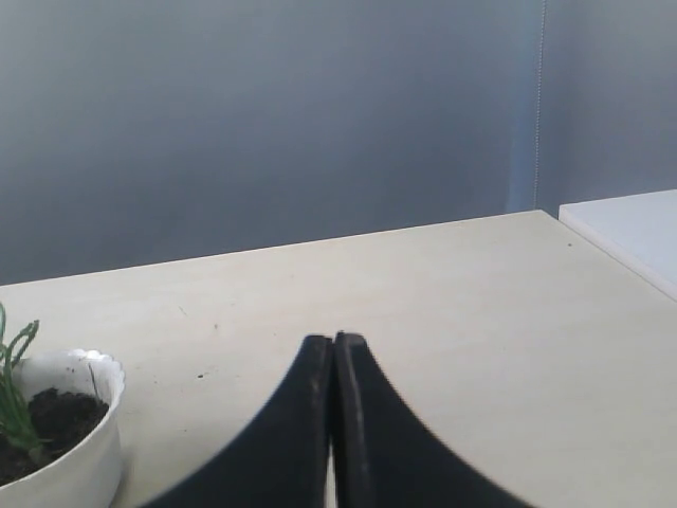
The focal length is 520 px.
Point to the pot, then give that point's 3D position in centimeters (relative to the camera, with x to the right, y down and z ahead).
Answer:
[78, 466], at (-14.5, 13.1, 29.5)

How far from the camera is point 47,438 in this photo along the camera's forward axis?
346 mm

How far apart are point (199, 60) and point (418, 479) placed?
90.6 cm

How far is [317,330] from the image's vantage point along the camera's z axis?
51.7 centimetres

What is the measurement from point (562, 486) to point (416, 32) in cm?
76.7

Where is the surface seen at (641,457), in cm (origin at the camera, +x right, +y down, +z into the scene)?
(20.2, 14.9, 34.9)

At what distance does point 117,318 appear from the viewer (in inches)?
22.76

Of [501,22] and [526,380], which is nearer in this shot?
[526,380]

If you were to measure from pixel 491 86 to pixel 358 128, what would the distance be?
0.256 meters

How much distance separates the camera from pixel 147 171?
93.6cm

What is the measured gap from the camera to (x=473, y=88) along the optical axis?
960mm

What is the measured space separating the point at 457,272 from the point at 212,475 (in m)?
0.554

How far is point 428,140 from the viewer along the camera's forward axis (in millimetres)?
990

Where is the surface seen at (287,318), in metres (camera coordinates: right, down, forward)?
(-0.052, 0.088, 0.544)

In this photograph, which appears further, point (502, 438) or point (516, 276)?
point (516, 276)

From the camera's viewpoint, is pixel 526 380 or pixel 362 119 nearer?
pixel 526 380

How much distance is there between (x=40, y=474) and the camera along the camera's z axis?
0.274 metres

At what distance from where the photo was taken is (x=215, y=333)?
1.740ft
